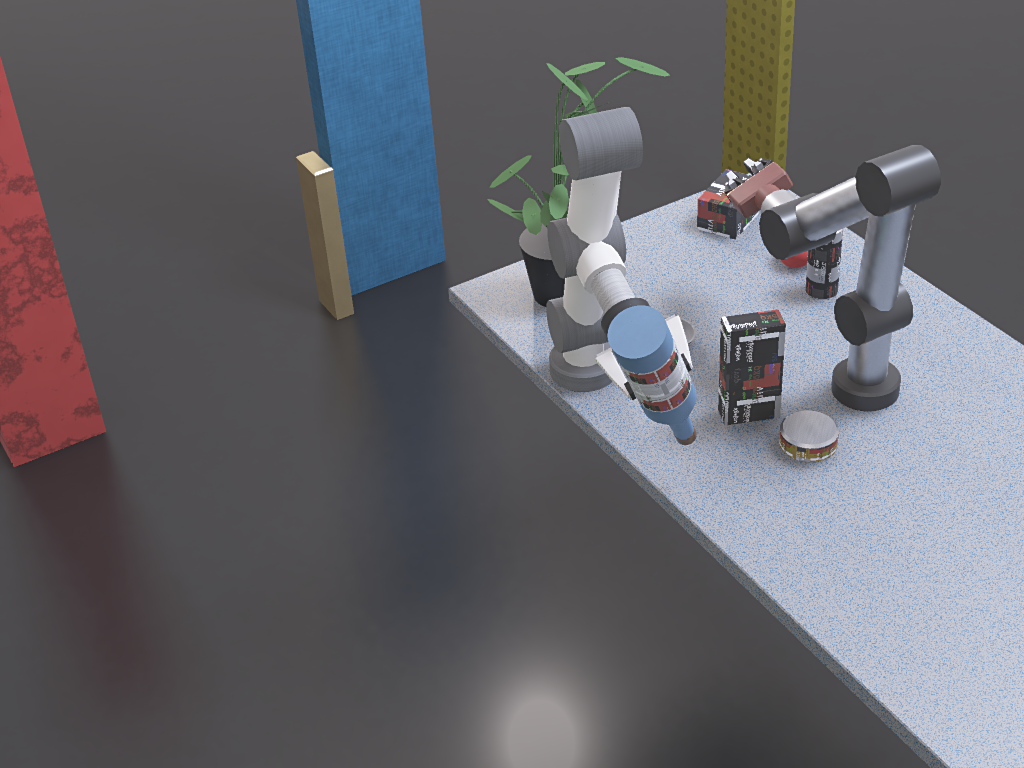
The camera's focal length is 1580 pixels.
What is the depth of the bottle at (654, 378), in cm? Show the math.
Physical span ≈ 7.3 cm
Opposite edges: (632, 389), (683, 364)
Span in the image = √((683 - 632)² + (389 - 364)²) = 57 px
Depth = focal length × physical span / span in the image = 1580 × 7.3 / 57 = 202.4 cm
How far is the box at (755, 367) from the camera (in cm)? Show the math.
Physical span ≈ 9.4 cm
Opposite edges: (719, 366), (782, 368)
Span in the image = √((782 - 719)² + (368 - 366)²) = 63 px
Depth = focal length × physical span / span in the image = 1580 × 9.4 / 63 = 235.7 cm
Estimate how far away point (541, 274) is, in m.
2.577
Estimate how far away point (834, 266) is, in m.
2.561
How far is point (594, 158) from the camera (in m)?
2.078
